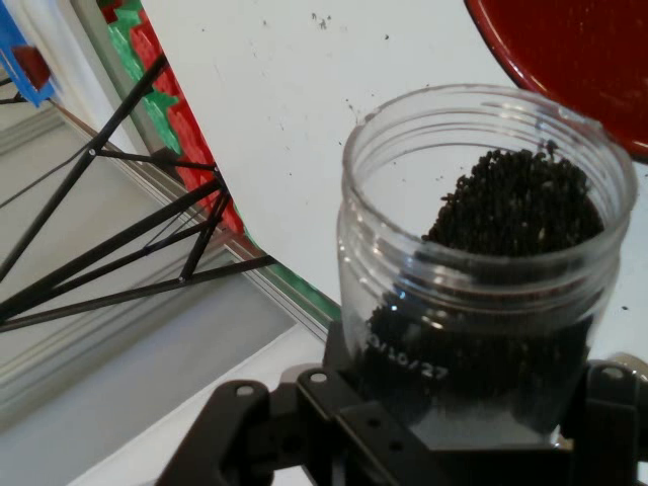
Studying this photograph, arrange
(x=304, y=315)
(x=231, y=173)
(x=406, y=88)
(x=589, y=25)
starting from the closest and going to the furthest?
1. (x=589, y=25)
2. (x=406, y=88)
3. (x=231, y=173)
4. (x=304, y=315)

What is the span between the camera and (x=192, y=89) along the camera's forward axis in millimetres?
779

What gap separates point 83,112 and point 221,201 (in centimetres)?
93.5

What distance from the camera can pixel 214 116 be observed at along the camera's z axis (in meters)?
0.761

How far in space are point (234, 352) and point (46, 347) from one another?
14.66 inches

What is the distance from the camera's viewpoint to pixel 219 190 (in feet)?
3.757

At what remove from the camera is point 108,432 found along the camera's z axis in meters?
1.004

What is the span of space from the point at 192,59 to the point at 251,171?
0.146 m

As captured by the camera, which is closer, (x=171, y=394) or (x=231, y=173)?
(x=231, y=173)

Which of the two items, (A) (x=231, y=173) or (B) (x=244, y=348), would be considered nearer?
(A) (x=231, y=173)

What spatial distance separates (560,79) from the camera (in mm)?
220

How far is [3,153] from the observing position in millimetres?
2460

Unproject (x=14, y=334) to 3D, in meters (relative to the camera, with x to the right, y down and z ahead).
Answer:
(-0.628, 0.188, 1.255)

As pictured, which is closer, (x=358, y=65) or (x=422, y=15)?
(x=422, y=15)

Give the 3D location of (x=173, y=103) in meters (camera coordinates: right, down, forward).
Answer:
(-0.281, -0.259, 1.147)

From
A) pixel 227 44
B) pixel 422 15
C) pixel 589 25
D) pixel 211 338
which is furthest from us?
pixel 211 338

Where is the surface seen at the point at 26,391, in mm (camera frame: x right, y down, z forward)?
(-541, 272, 1126)

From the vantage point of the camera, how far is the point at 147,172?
66.59 inches

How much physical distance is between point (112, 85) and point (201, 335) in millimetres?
578

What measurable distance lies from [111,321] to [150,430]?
0.283 metres

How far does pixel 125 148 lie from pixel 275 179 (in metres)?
0.872

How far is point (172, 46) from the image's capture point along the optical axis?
748mm

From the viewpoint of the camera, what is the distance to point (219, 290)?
4.051ft
